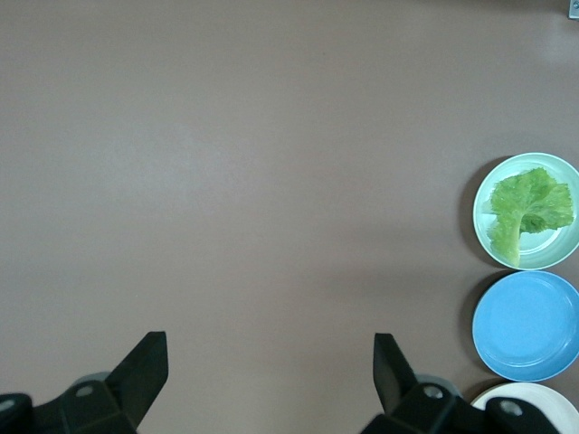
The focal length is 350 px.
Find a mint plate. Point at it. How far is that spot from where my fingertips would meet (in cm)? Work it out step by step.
Where the fingertips would meet: at (270, 353), depth ≈ 16.4 cm
Mint plate: at (552, 251), depth ≈ 59.8 cm
Ahead = object depth − fingertip depth = 59.8 − 16.4 = 43.4 cm
Right of the fingertips ≈ 45.8 cm
Down from the fingertips ≈ -0.9 cm
Straight-line distance = √(ahead² + right² + down²) = √(43.4² + 45.8² + (-0.9)²) = 63.1 cm
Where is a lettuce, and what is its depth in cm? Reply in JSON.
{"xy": [528, 203], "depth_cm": 58.9}
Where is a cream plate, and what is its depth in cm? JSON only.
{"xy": [557, 406], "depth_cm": 61.2}
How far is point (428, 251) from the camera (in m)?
0.614
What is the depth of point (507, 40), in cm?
58.8
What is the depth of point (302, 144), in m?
0.601
